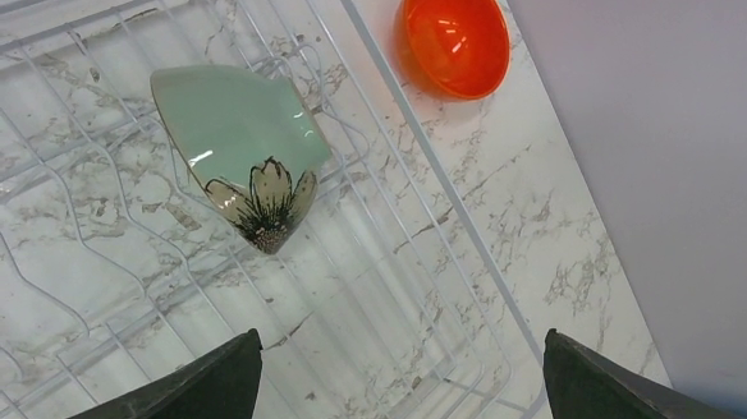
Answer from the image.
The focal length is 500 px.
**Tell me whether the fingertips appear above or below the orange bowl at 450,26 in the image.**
The fingertips appear below the orange bowl at 450,26 in the image.

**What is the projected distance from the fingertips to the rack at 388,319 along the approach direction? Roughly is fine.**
Something like 0.18 m.

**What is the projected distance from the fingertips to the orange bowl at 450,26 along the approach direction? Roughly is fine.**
Something like 0.38 m.

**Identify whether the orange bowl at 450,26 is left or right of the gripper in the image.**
For the orange bowl at 450,26, it's right.

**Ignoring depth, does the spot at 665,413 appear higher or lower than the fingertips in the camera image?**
In the camera image, the spot at 665,413 appears lower than the fingertips.

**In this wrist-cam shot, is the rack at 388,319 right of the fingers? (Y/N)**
N

